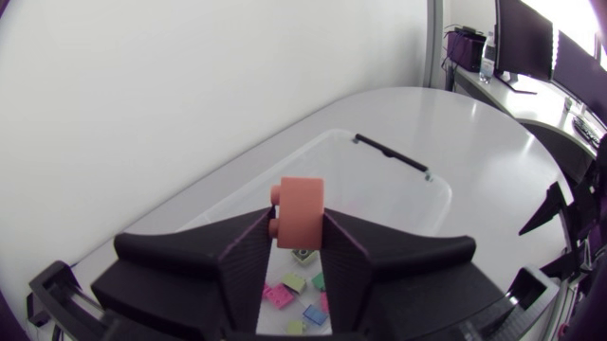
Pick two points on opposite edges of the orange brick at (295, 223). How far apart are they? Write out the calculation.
True span ≈ 3.4 cm
Edges: (294, 249), (299, 177)
Span in the image = √((299 - 294)² + (249 - 177)²) = 72 px
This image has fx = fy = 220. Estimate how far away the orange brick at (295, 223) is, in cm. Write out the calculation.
Depth = focal length · true span / span in the image = 220 · 3.4 / 72 = 10.4 cm
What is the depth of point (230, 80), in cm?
48.6
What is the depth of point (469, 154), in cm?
43.3
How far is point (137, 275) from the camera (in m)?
0.035
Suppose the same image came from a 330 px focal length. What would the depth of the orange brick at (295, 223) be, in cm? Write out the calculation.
Depth = focal length · true span / span in the image = 330 · 3.4 / 72 = 15.6 cm
